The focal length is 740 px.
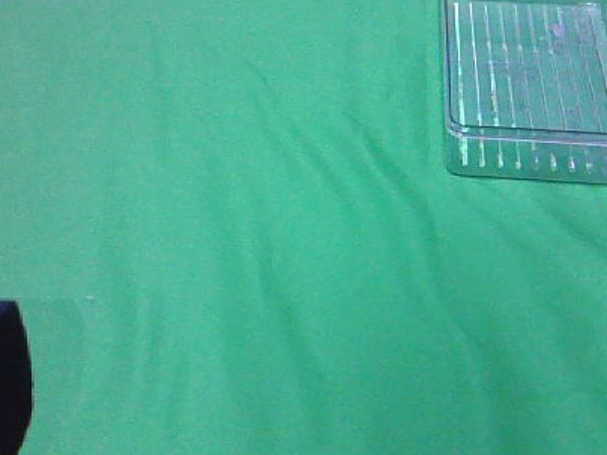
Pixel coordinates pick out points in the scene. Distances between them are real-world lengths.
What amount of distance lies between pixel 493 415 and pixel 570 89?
0.787ft

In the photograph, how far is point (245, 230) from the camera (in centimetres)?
43.4

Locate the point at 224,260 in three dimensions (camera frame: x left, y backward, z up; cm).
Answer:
(4.4, -42.3, -1.8)

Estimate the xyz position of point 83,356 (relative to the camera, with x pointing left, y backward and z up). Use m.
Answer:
(0.112, -0.394, -0.065)

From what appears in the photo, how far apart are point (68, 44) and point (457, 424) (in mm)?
368

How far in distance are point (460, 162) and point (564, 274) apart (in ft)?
0.29

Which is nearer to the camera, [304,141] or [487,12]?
[304,141]

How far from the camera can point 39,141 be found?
1.562 feet

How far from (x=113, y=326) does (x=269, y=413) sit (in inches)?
3.78

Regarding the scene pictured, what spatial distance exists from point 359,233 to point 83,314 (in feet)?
0.52

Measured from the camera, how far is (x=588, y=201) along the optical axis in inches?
17.39

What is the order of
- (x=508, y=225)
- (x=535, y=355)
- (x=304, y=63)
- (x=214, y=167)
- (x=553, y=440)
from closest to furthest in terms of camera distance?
(x=553, y=440), (x=535, y=355), (x=508, y=225), (x=214, y=167), (x=304, y=63)

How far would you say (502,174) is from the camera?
45.0 centimetres

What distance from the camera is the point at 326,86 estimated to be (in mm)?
501

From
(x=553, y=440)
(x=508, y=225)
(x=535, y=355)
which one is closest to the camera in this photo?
(x=553, y=440)

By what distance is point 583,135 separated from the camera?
1.375 feet

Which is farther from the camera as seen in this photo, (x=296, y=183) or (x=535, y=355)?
(x=296, y=183)

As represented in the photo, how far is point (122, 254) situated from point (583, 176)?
27.7cm

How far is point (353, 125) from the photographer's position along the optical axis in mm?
480

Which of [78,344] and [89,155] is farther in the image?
[89,155]

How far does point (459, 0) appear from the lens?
551 millimetres

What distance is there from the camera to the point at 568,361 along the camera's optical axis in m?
0.39

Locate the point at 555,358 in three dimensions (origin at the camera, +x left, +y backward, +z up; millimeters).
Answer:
(-129, -387, -67)
